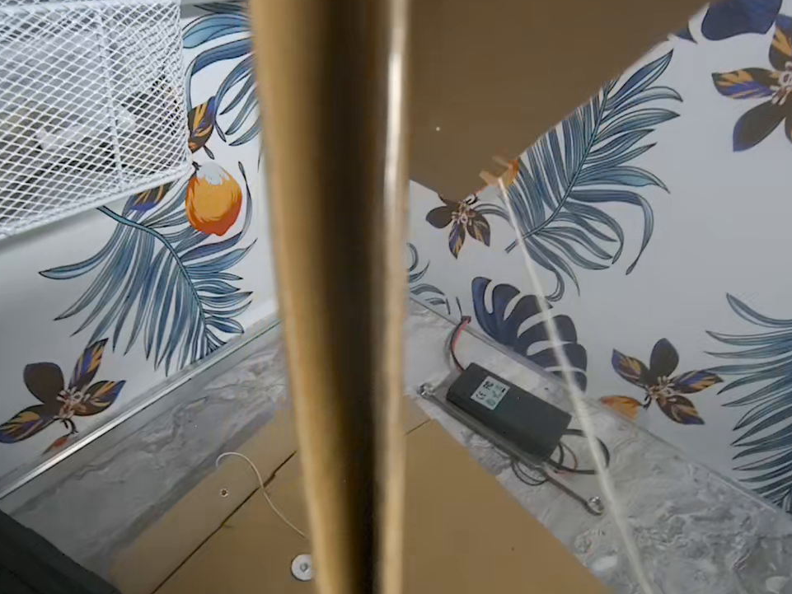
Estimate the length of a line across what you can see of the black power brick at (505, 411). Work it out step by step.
Physical size ≈ 14.2 cm
Edges: (452, 383), (559, 440)
Size in pixels = √((559 - 452)² + (440 - 383)²) = 121 px
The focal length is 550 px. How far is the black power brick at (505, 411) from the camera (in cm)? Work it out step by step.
Depth = focal length × physical size / size in pixels = 550 × 14.2 / 121 = 64.5 cm
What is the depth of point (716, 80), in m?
0.557
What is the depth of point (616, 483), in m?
0.646
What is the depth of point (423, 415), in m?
0.671
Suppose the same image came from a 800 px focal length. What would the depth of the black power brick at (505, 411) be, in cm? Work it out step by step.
Depth = focal length × physical size / size in pixels = 800 × 14.2 / 121 = 93.9 cm
